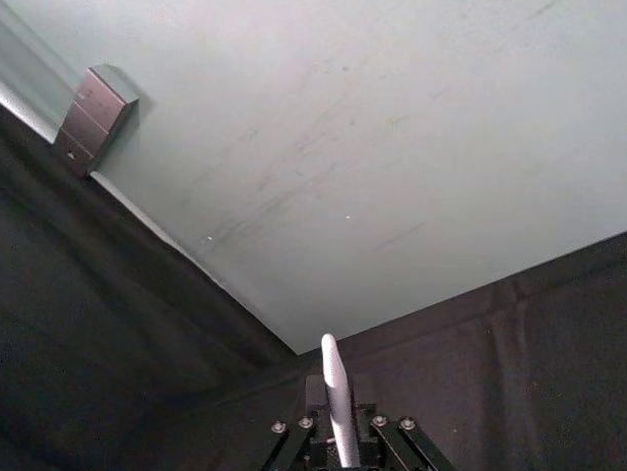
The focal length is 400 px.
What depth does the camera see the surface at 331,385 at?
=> 152 mm
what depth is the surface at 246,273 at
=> 991 mm
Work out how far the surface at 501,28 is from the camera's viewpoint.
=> 550 mm
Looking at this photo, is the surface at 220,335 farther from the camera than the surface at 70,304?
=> yes
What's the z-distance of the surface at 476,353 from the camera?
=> 362 mm
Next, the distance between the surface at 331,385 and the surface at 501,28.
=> 583 mm
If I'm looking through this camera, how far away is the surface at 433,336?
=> 414 mm
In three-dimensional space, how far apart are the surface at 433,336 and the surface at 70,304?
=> 825 mm
